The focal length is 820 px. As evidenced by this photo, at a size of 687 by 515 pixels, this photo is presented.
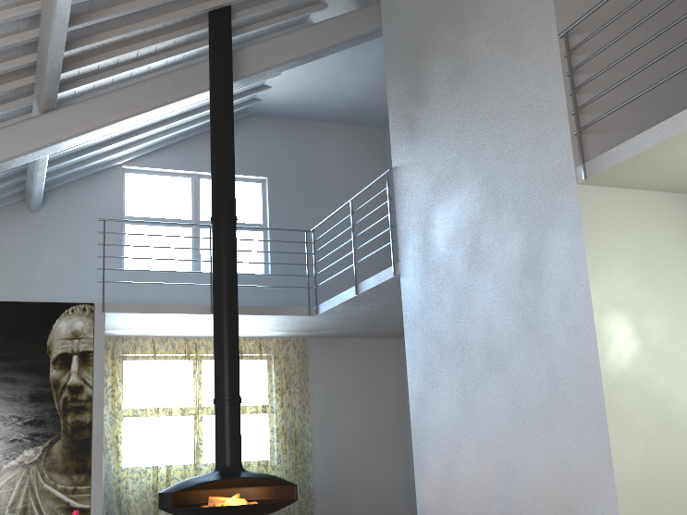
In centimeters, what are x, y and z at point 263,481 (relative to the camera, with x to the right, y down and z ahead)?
(-71, 198, 723)

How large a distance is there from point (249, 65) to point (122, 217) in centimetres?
356

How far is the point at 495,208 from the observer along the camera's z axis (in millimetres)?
6239

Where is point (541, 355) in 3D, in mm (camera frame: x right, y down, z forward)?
(1351, 669, 5634)

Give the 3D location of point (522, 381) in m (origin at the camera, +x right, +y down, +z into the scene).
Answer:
(1.27, 0.87, 5.82)

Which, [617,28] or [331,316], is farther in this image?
[331,316]

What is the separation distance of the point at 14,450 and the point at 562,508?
5.53 metres

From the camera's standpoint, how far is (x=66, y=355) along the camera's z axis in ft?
28.2

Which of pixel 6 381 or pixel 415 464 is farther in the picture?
pixel 6 381

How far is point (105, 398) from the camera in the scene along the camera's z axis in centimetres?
1511

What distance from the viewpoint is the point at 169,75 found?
318 inches

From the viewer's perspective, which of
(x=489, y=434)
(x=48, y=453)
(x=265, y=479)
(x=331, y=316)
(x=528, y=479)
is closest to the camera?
(x=528, y=479)

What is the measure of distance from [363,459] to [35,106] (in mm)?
6438

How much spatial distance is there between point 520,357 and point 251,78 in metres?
4.33

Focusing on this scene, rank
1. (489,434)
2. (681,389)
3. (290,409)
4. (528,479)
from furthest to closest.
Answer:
(290,409)
(489,434)
(528,479)
(681,389)

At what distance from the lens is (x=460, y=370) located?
662 centimetres

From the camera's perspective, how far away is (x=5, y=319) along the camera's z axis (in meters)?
8.45

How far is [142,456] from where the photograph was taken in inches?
591

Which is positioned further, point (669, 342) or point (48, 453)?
point (48, 453)

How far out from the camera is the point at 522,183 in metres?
5.92

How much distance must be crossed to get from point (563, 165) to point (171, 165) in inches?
276

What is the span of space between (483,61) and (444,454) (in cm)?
320

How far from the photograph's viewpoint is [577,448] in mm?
5246
